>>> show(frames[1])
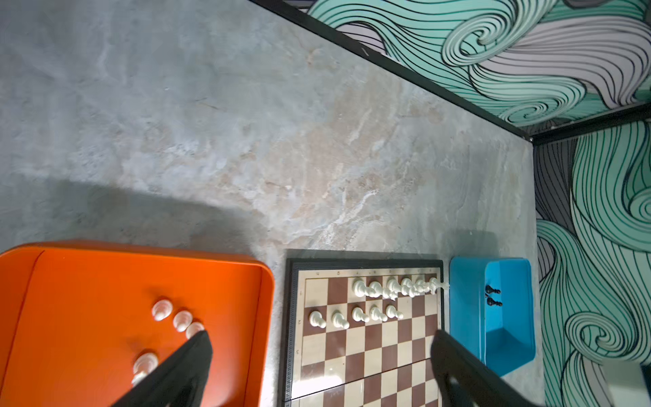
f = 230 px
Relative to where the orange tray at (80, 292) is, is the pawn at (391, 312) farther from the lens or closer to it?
Farther.
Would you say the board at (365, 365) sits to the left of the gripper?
Nope.
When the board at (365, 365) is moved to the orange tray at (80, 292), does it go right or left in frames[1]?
Left.
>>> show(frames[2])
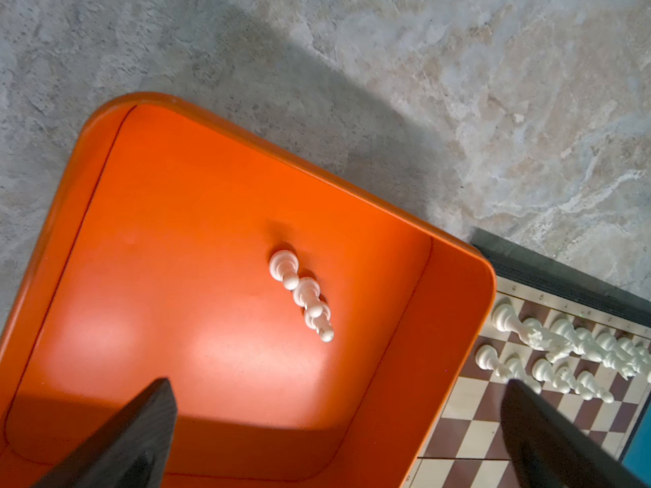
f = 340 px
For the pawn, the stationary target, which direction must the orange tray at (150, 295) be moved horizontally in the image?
Right.
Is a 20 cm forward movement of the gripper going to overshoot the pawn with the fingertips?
Yep.
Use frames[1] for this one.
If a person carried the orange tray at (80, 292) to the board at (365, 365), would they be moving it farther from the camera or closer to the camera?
Farther.
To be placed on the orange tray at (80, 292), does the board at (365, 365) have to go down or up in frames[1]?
Up.
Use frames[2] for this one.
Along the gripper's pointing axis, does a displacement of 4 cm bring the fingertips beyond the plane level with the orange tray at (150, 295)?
Nope.
